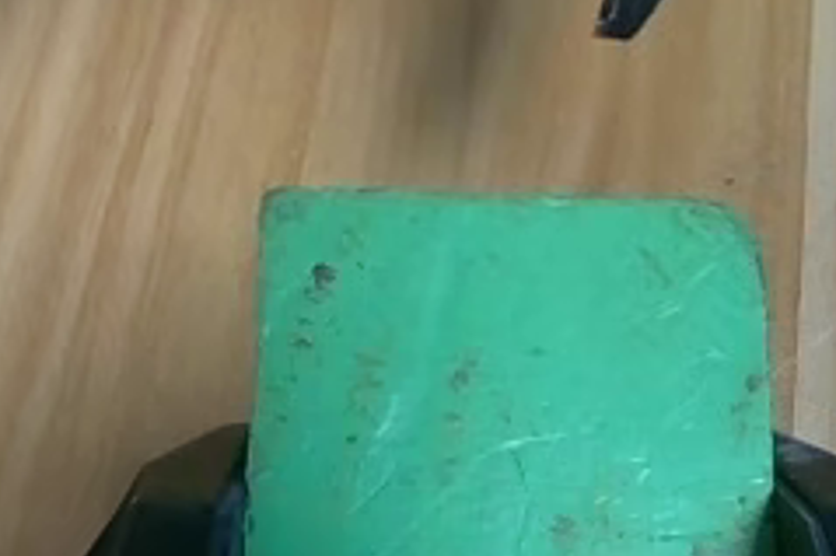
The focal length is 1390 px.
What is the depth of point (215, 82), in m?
0.216
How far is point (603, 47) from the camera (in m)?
0.225
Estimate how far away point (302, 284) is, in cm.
11.0
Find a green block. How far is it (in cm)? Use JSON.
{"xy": [512, 421], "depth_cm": 10.7}
